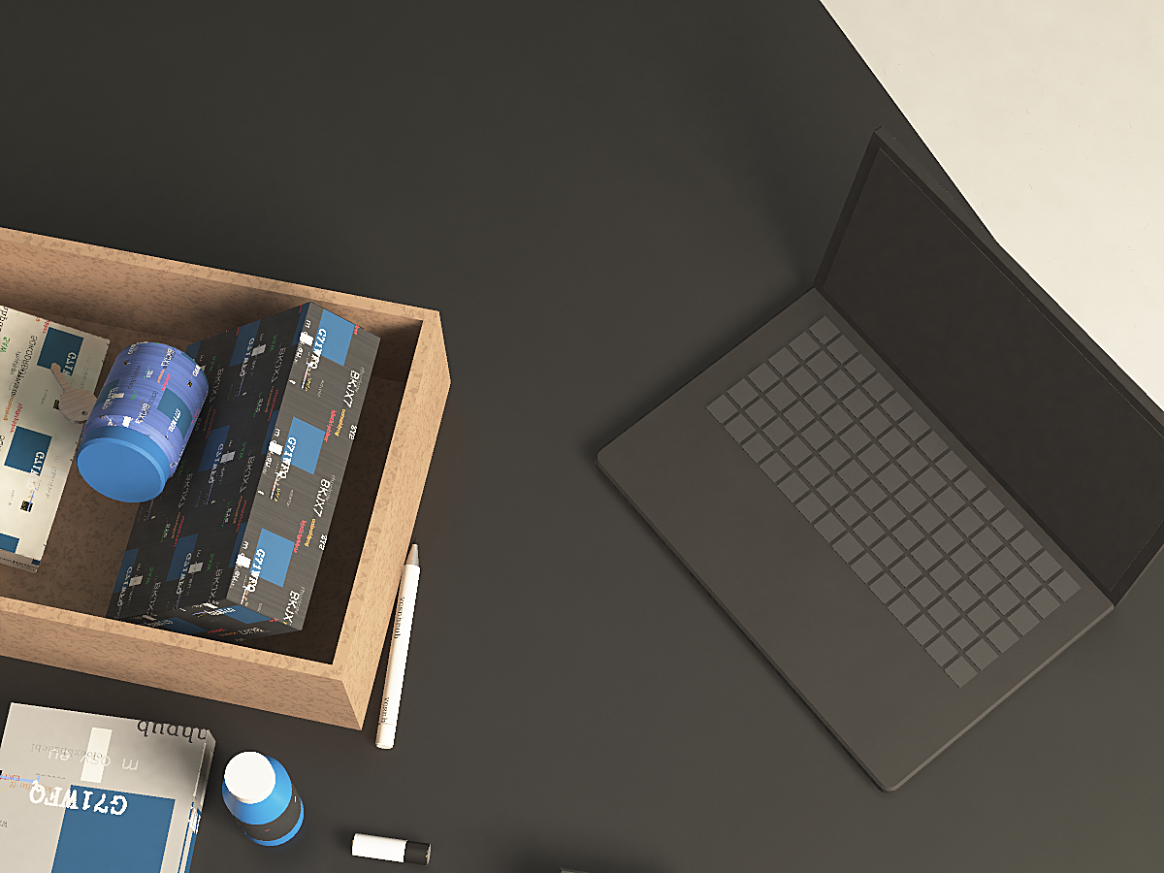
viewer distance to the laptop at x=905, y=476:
1.69 metres
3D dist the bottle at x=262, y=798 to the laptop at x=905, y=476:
0.50 metres
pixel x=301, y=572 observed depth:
1.55 metres
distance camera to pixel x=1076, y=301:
2.65 metres
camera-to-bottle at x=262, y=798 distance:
1.53 metres
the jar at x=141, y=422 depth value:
1.57 metres
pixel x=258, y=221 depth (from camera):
1.78 metres
